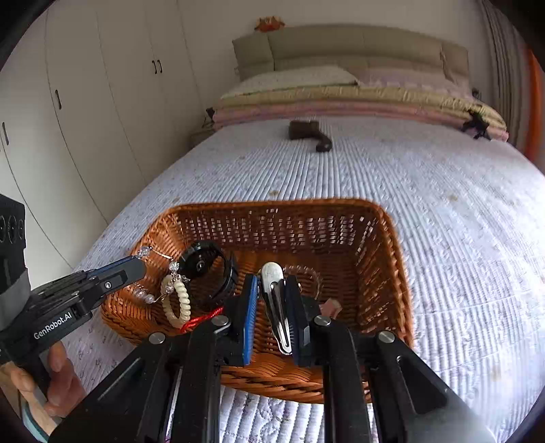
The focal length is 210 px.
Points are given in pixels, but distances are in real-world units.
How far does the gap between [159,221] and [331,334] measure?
0.261 metres

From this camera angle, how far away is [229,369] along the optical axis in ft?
0.356

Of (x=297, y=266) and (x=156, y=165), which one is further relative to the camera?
(x=156, y=165)

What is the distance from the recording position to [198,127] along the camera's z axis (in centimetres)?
165.0

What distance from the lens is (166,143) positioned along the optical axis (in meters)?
1.341

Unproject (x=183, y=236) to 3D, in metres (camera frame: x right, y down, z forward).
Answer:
(-0.127, 0.014, 0.284)

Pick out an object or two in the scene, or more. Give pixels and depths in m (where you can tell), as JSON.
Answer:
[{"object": "red cord", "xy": [200, 319]}, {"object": "silver hair clip", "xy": [277, 299], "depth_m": 0.113}, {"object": "brown wicker basket", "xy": [398, 259], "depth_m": 0.144}, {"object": "beads", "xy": [144, 251], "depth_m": 0.219}, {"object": "cream coil hair tie", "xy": [177, 302]}, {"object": "black bangle", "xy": [208, 268]}]

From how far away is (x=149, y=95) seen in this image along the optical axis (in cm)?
108.1

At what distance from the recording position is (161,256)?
249 mm

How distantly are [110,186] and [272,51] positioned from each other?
1.406m

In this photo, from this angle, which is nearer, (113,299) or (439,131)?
(113,299)

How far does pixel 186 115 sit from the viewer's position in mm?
1486

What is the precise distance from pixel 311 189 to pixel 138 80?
4.847 ft

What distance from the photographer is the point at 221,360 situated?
6.4cm

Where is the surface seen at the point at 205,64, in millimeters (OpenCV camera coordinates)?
(-581, -1431, 1370)

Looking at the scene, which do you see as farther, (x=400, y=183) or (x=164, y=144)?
(x=164, y=144)

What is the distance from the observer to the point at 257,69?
1227 mm

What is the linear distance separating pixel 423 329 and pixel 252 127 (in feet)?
2.928
